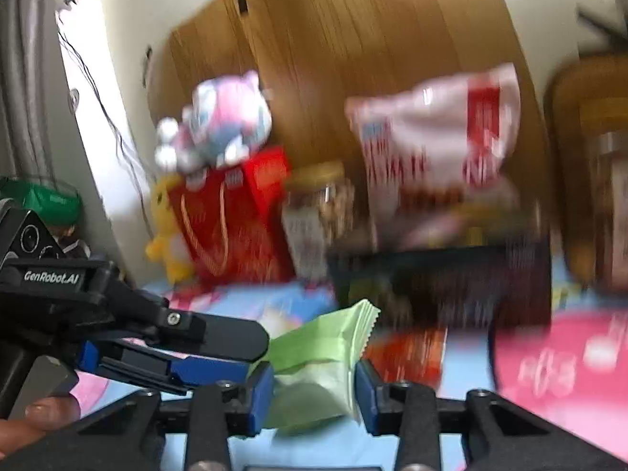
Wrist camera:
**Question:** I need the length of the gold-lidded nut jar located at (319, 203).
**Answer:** 0.155 m

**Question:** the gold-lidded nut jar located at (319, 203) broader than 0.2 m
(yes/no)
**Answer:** no

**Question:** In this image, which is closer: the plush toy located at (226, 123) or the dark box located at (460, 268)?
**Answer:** the dark box

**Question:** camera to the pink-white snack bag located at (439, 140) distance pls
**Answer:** 0.370 m

